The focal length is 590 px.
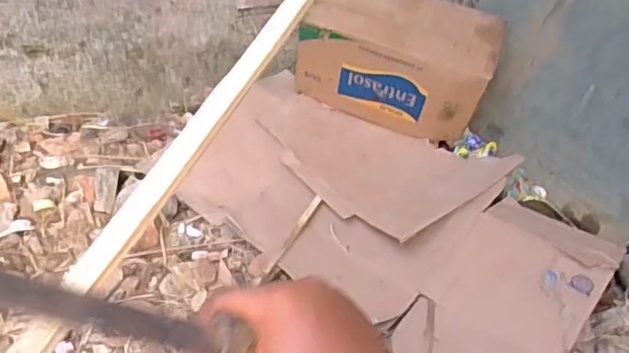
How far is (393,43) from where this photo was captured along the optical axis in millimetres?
1225

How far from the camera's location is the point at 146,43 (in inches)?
55.30

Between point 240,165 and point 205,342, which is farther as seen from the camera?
point 240,165

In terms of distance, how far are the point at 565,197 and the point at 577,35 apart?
33.5cm

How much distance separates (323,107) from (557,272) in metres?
0.642

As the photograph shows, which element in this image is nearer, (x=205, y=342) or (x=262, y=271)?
(x=205, y=342)

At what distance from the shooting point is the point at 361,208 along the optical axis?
1174mm

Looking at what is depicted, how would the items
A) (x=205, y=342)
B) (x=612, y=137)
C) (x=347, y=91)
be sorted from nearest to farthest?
(x=205, y=342) < (x=612, y=137) < (x=347, y=91)

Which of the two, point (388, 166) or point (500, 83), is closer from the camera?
point (388, 166)

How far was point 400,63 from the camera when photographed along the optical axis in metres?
1.238

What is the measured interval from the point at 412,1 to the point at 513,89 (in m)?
0.306

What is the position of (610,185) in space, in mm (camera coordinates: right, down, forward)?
(586, 19, 1169)

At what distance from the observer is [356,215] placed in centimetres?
116.6

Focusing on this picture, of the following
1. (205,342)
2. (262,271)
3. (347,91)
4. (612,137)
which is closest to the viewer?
(205,342)

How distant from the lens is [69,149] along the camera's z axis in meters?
1.323

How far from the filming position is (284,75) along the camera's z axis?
4.895ft

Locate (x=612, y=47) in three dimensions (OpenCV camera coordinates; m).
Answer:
(0.583, -0.252, 1.166)

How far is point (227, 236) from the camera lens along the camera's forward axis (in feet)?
3.760

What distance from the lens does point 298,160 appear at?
1.262 metres

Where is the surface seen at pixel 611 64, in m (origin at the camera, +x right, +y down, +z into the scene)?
(0.583, -0.219, 1.168)

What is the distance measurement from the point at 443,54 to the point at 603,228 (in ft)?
1.544

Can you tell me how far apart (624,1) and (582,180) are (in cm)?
35.4

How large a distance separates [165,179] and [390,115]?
1036 millimetres
